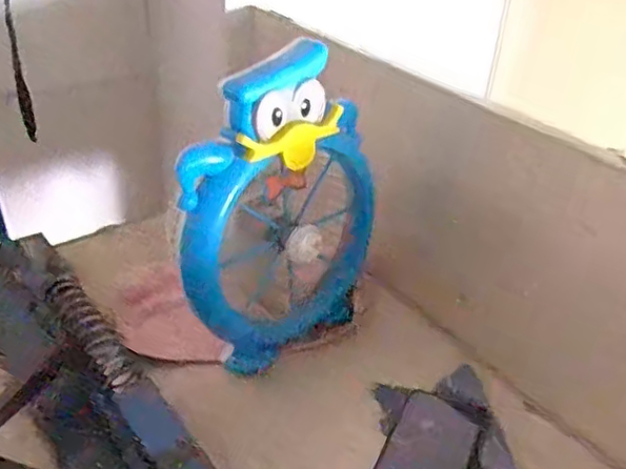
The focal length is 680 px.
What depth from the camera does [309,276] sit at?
0.74m

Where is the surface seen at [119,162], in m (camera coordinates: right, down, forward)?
(-0.373, -0.138, 1.308)

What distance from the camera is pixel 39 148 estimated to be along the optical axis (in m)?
1.14

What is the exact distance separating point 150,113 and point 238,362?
2.401ft

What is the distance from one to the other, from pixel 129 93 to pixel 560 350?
0.91 meters

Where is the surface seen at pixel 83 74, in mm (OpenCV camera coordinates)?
(-381, -266, 1135)

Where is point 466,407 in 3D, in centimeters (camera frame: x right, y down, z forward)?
(14.8, 16.7, 64.3)

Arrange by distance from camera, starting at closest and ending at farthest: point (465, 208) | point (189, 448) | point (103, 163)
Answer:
point (189, 448), point (465, 208), point (103, 163)

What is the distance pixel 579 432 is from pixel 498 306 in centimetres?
14.2

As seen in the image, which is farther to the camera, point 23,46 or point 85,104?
point 85,104

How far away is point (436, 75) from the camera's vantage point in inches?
63.48

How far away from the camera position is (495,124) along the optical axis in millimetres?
643

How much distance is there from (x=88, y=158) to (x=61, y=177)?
0.215 feet

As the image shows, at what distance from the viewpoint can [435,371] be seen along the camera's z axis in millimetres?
700

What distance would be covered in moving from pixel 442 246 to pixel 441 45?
1.00 m

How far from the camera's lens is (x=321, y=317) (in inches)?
29.08

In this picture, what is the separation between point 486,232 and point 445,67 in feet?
3.38

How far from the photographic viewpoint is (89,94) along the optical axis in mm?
1169

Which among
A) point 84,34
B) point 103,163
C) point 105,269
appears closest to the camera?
point 105,269

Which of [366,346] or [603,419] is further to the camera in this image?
[366,346]

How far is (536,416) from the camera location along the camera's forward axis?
2.208 ft

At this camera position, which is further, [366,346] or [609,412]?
[366,346]

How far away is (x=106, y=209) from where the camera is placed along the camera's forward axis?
132.9 cm
